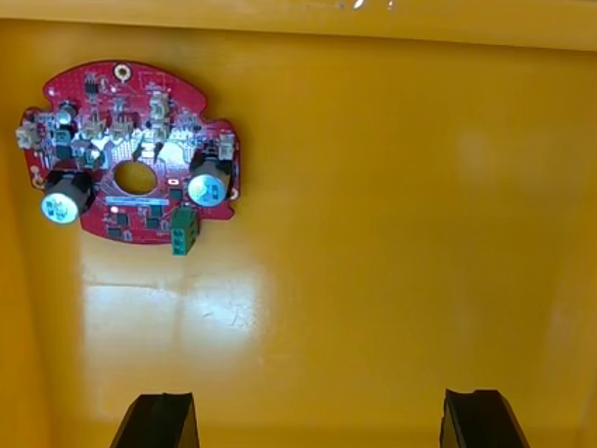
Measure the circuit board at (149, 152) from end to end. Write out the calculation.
Actual size: about 9.0 cm
Edges: (24, 152), (239, 152)
Size in pixels = 239 - 24 = 215 px
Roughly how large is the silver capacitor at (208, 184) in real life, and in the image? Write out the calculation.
Actual size: about 1.8 cm
Edges: (193, 169), (224, 200)
Size in pixels = sqrt((224 - 193)^2 + (200 - 169)^2) = 44 px
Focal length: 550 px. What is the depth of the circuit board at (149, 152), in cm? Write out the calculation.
Depth = focal length * actual size / size in pixels = 550 * 9.0 / 215 = 23.0 cm
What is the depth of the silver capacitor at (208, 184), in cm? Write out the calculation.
Depth = focal length * actual size / size in pixels = 550 * 1.8 / 44 = 22.5 cm
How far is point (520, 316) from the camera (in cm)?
28.4
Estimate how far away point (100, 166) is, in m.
0.236
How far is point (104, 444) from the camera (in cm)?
31.0
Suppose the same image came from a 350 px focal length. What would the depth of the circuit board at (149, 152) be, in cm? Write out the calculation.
Depth = focal length * actual size / size in pixels = 350 * 9.0 / 215 = 14.7 cm
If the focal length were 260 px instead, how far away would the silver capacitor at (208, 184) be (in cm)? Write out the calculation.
Depth = focal length * actual size / size in pixels = 260 * 1.8 / 44 = 10.6 cm
